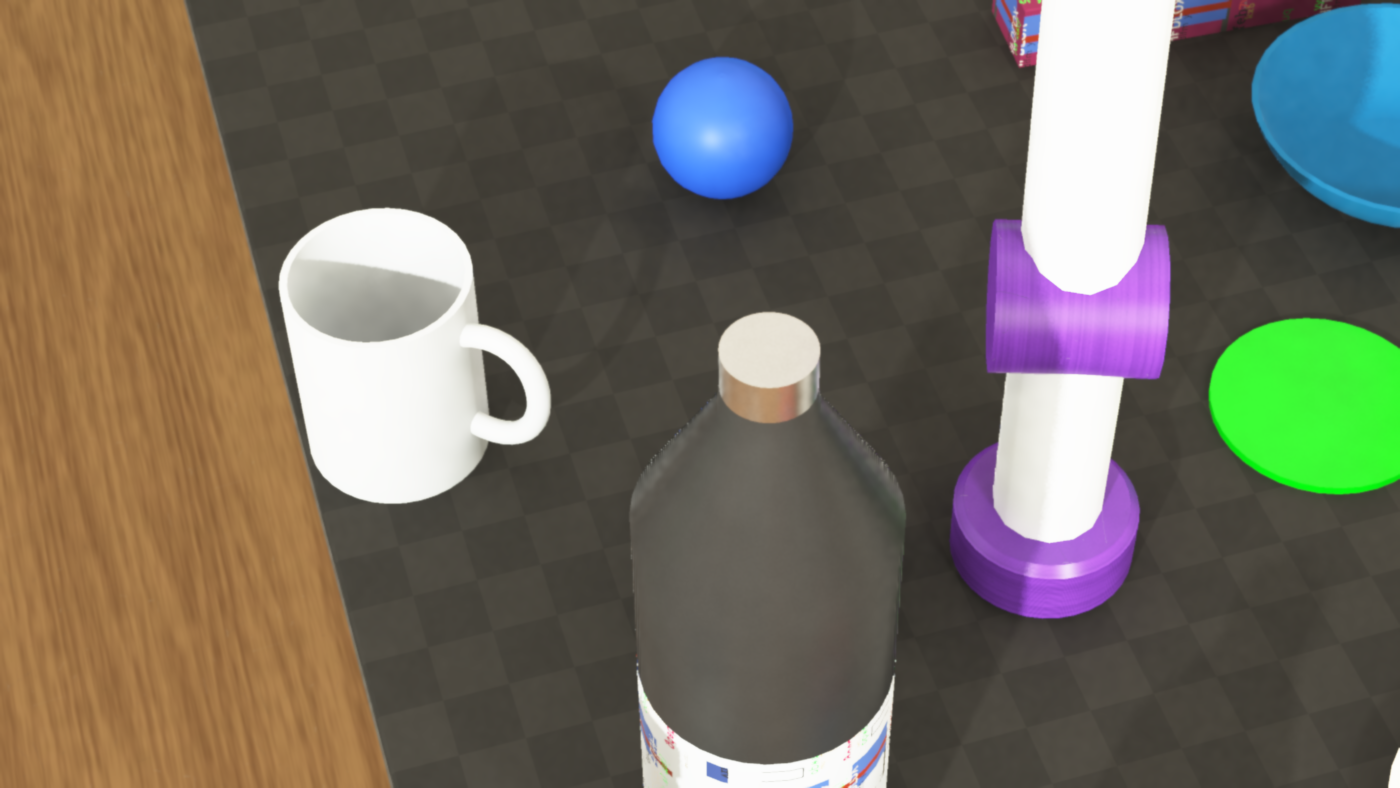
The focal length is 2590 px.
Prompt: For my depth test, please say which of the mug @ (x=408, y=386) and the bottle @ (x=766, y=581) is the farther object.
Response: the mug

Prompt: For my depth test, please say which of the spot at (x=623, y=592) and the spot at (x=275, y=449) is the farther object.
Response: the spot at (x=275, y=449)

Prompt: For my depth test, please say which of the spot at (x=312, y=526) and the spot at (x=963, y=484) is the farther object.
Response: the spot at (x=312, y=526)

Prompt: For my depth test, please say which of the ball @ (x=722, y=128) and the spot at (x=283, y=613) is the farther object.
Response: the spot at (x=283, y=613)

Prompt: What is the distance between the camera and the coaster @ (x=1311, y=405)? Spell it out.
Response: one hundred fifteen centimetres

